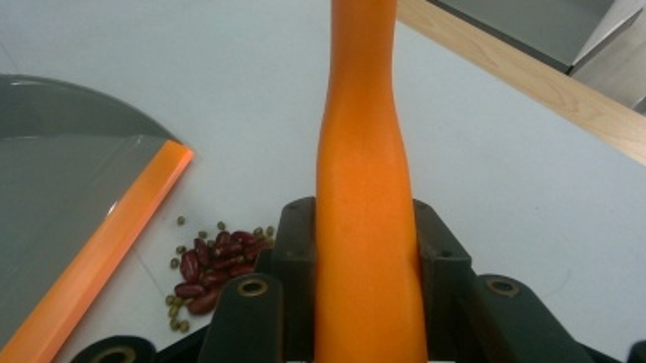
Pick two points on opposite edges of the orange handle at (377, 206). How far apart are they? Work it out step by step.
Physical span ≈ 2.3 cm
Opposite edges: (317, 209), (412, 205)
Span in pixels = sqrt((412 - 317)^2 + (209 - 205)^2) = 95 px
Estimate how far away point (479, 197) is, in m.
0.235
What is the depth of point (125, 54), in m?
0.286
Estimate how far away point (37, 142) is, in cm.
22.9
